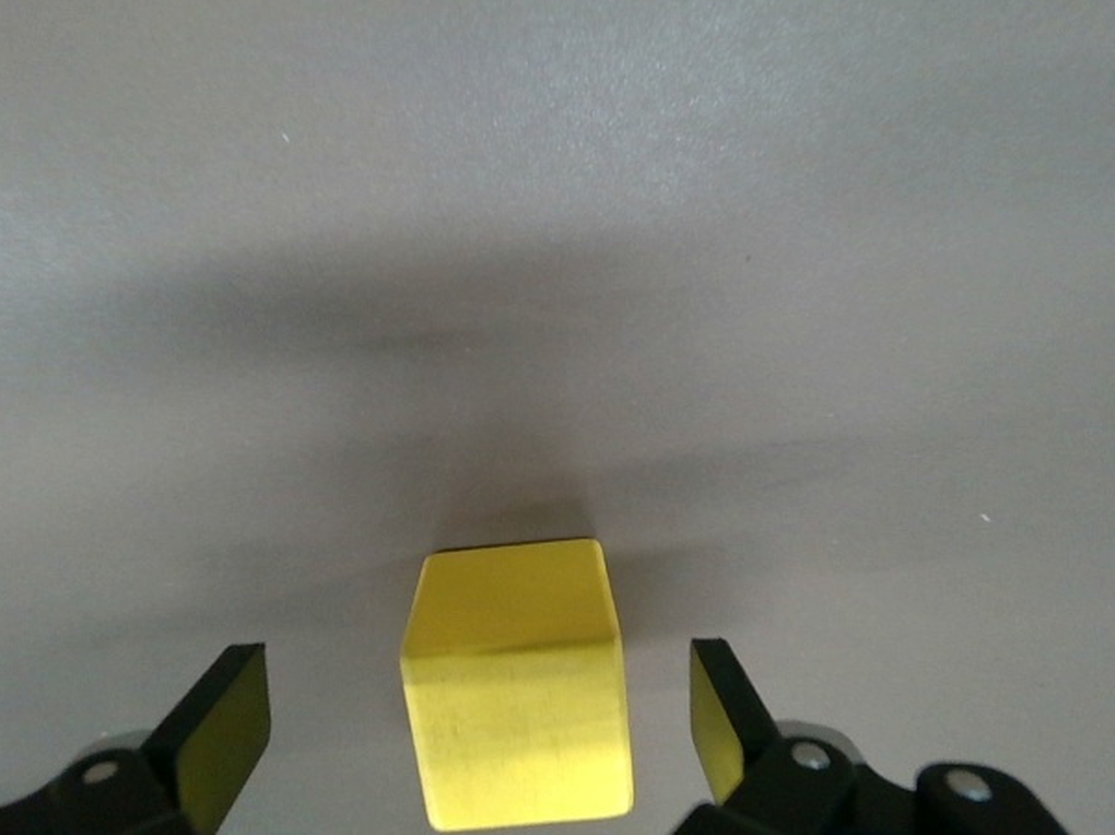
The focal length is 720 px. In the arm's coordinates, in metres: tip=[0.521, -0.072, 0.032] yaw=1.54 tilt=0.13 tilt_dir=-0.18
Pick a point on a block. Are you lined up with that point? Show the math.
Block: at (519, 708)
Going straight down, the gripper lands at: (479, 654)
Gap right in the picture ≈ 0.008 m
Gap up in the picture ≈ -0.011 m
Picture right, in the arm's axes = (cos(yaw), sin(yaw)) = (cos(1.54), sin(1.54)) = (0.031, 1.000)
Picture up, in the arm's axes = (-sin(yaw), cos(yaw)) = (-1.000, 0.031)
Move = gap right · picture right + gap up · picture up = 0.008 · (0.031, 1.000) + (-0.011) · (-1.000, 0.031) = (0.011, 0.008) m
Goal = tip + move = (0.521, -0.072) + (0.011, 0.008) = (0.532, -0.064) m
Distance to move = √(0.011² + 0.008²) = 0.014 m
Lined up (within 0.02 m)? 0.014 < 0.02, so yes
